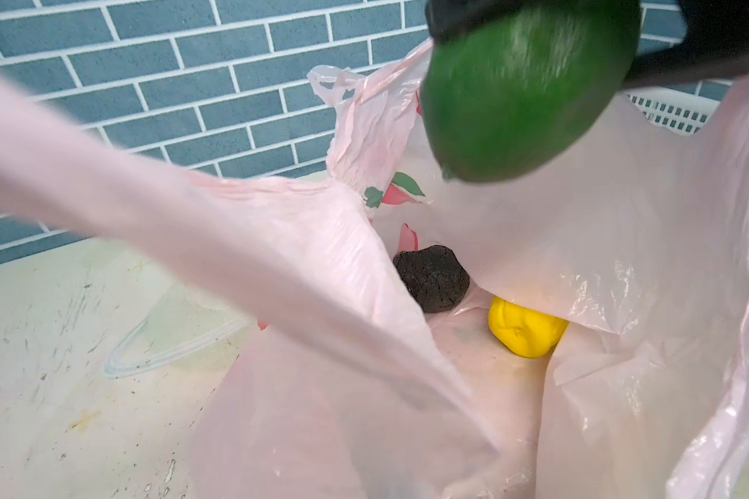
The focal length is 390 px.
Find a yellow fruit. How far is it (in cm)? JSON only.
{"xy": [527, 330], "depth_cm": 31.2}
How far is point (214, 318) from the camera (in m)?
0.417
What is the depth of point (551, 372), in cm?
29.7
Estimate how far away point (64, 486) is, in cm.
29.0
